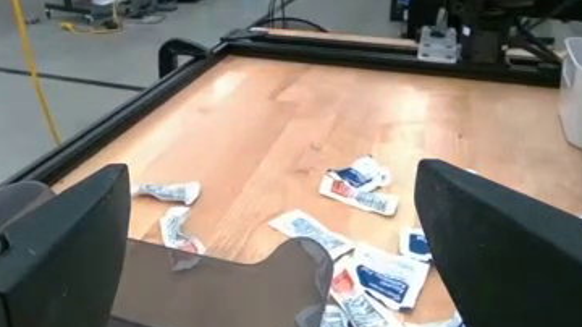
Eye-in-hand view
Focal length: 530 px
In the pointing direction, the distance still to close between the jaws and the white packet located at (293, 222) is 0.246 m.
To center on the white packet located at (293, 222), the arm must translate right.
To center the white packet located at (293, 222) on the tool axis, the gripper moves 0.044 m to the right and 0.178 m down.
